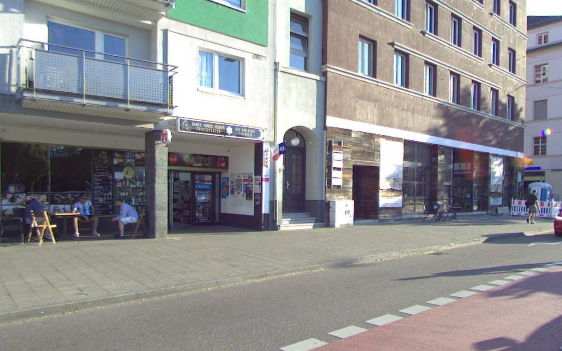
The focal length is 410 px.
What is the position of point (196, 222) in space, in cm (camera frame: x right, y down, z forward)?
(-336, 180, 1618)

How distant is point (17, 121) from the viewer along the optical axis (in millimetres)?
11125

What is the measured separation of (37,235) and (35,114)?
316cm

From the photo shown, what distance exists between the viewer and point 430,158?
22.3 m

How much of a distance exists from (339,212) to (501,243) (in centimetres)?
585

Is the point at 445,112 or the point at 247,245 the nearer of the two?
the point at 247,245

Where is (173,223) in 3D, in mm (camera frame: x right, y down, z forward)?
(-4387, 1914, 16715)

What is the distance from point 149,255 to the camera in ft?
29.4

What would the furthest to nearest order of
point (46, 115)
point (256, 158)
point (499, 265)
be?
point (256, 158) → point (46, 115) → point (499, 265)

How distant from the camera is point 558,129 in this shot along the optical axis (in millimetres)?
38442

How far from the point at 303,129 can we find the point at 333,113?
136cm

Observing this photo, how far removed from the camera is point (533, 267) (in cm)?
846

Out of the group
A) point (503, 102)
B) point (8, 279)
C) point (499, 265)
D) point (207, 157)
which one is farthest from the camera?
point (503, 102)

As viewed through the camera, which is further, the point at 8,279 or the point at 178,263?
the point at 178,263

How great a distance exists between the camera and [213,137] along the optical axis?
14.2 m

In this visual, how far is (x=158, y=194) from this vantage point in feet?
39.7

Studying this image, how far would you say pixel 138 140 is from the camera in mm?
14227

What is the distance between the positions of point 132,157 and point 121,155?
37cm

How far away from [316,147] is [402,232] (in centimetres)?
472

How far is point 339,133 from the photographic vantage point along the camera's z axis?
55.4 ft

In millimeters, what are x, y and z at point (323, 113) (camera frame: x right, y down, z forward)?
(1720, -2383, 16511)

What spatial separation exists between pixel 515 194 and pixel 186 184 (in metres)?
23.2
